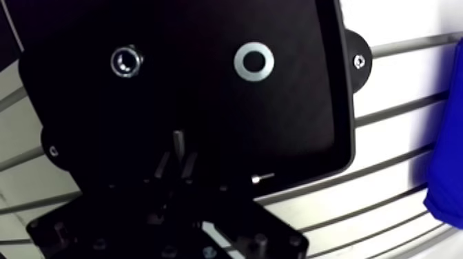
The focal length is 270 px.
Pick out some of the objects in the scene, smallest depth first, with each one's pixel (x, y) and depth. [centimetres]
- small metal screw: [100, 244], 8.1 cm
- small metal screw: [295, 240], 9.2 cm
- small metal screw: [260, 239], 9.6 cm
- silver metal washer: [120, 67], 14.1 cm
- small metal screw: [359, 60], 14.6 cm
- black plastic tray: [110, 91], 15.3 cm
- silver metal washer: [256, 76], 15.3 cm
- small metal screw: [53, 151], 16.8 cm
- blue fabric object: [444, 199], 17.7 cm

